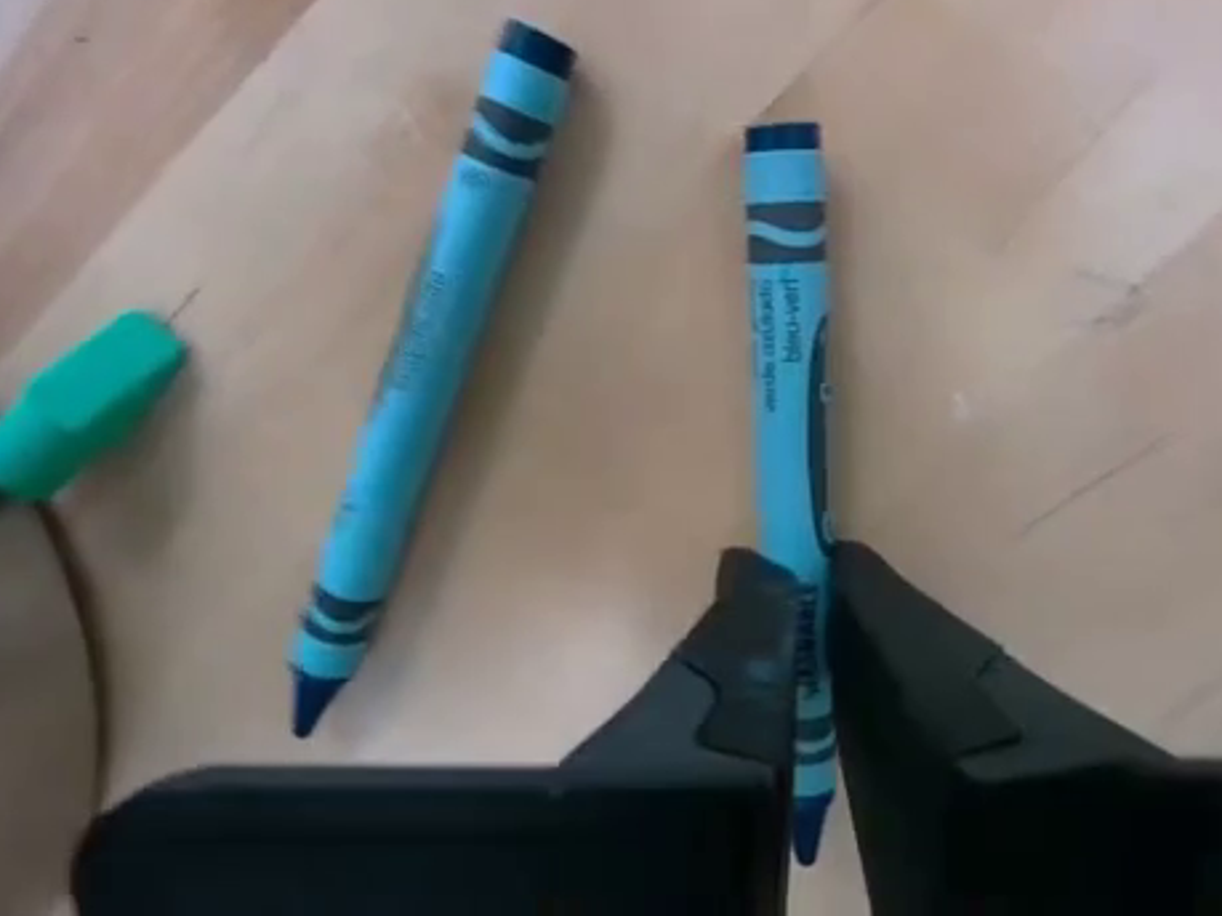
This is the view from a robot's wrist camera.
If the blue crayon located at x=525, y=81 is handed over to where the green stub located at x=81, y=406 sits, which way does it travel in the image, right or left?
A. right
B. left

B

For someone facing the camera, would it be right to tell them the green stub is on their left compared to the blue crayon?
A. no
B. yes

A

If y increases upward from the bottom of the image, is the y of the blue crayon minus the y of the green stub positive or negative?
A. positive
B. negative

A

